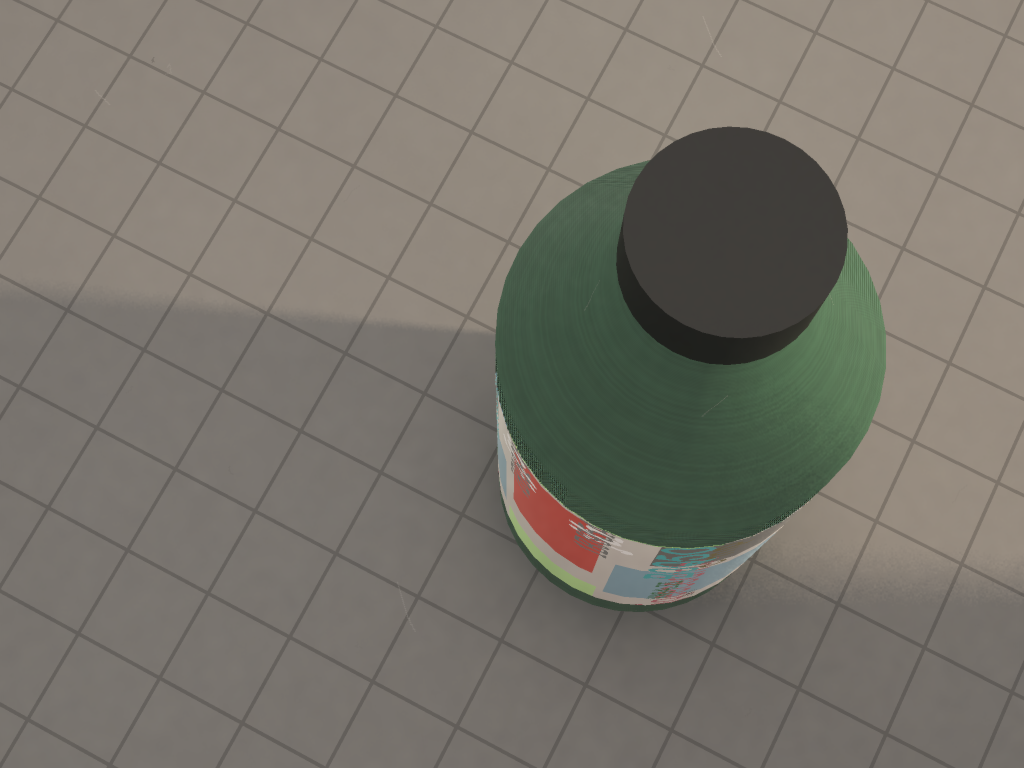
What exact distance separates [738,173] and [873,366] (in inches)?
2.17

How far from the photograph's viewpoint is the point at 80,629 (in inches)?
13.81

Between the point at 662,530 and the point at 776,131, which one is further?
the point at 776,131

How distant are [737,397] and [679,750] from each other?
149 mm

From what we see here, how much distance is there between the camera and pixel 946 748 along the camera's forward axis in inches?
13.56

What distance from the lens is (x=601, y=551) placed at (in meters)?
0.278

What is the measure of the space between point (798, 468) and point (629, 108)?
0.172 metres

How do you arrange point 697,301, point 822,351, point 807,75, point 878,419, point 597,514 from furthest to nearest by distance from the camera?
point 807,75 → point 878,419 → point 597,514 → point 822,351 → point 697,301

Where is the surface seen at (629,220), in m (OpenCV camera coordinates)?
(0.016, -0.022, 0.201)

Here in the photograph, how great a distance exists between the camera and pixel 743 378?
0.712 ft

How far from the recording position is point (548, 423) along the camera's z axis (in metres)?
0.239

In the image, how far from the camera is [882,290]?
373 millimetres

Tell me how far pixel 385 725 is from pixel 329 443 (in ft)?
0.223

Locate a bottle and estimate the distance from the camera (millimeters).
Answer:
[681, 367], 216 millimeters

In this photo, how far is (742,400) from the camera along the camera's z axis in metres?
0.220

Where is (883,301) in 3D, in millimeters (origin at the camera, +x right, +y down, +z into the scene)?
(92, -20, 372)

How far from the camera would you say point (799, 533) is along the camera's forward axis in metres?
0.357
